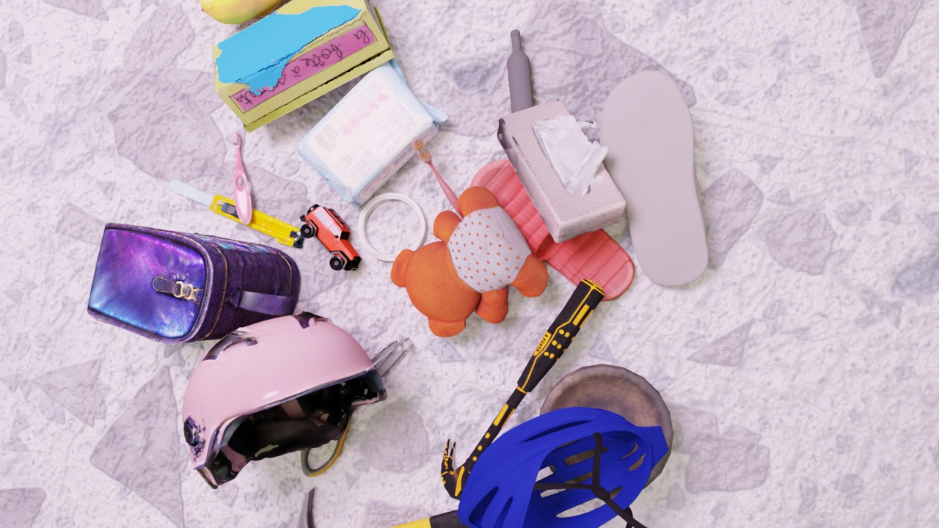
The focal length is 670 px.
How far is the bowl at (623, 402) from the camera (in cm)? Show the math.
Opposite edges: (558, 380), (670, 455)
Physical span across the view: about 16.8 cm
Span in the image = sqrt((670 - 558)^2 + (455 - 380)^2) = 135 px
Depth = focal length * physical span / span in the image = 670 * 16.8 / 135 = 83.4 cm
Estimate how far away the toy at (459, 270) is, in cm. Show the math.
Opposite edges: (415, 308), (518, 227)
Physical span across the view: about 16.5 cm
Span in the image = sqrt((518 - 415)^2 + (308 - 227)^2) = 131 px
Depth = focal length * physical span / span in the image = 670 * 16.5 / 131 = 84.4 cm
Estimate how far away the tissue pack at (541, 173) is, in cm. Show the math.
Opposite edges: (527, 108), (595, 230)
Physical span across the view: about 17.1 cm
Span in the image = sqrt((595 - 527)^2 + (230 - 108)^2) = 140 px
Depth = focal length * physical span / span in the image = 670 * 17.1 / 140 = 81.8 cm
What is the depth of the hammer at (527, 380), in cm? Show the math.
Opposite edges: (590, 279), (444, 484)
Physical span across the view: about 31.5 cm
Span in the image = sqrt((590 - 444)^2 + (484 - 279)^2) = 252 px
Depth = focal length * physical span / span in the image = 670 * 31.5 / 252 = 83.8 cm
